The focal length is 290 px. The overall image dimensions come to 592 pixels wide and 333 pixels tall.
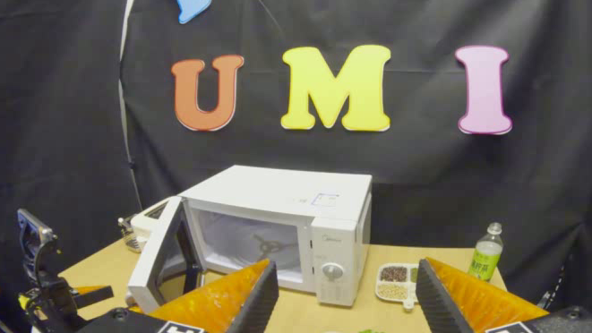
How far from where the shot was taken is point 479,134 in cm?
71.0

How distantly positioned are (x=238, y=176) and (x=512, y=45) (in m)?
0.91

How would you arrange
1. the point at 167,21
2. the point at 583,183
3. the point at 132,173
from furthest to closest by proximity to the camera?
the point at 132,173
the point at 167,21
the point at 583,183

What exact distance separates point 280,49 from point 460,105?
0.62m

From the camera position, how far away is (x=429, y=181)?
80.8 centimetres

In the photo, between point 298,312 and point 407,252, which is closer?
point 298,312

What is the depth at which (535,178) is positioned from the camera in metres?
0.66

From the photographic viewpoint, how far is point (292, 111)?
3.080 feet

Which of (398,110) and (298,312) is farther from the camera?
(398,110)

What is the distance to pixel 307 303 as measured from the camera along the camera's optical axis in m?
0.59

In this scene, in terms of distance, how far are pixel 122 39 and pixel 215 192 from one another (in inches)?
43.06

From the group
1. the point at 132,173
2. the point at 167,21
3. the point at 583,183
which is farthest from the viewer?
the point at 132,173

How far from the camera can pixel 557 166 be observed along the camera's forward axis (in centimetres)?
60.6

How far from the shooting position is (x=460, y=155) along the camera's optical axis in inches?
29.31

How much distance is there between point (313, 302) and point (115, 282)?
1.806 feet

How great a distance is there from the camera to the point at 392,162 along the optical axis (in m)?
0.84

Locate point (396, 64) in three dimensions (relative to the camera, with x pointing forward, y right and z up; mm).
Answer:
(782, 297, 351)

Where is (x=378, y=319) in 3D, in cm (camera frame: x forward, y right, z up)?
(51.3, 16.0, -37.2)

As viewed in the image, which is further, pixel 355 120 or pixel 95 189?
pixel 95 189

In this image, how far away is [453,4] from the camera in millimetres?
645

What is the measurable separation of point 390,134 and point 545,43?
2.018 feet

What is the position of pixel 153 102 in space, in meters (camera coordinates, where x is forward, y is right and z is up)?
(1.102, -0.622, 0.298)

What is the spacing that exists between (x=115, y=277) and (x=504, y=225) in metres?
1.21
